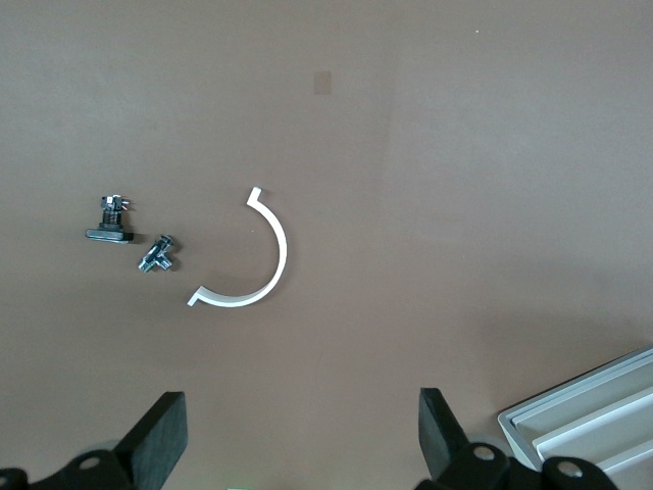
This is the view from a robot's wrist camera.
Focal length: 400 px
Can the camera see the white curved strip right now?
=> yes
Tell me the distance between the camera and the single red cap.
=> single red cap not found
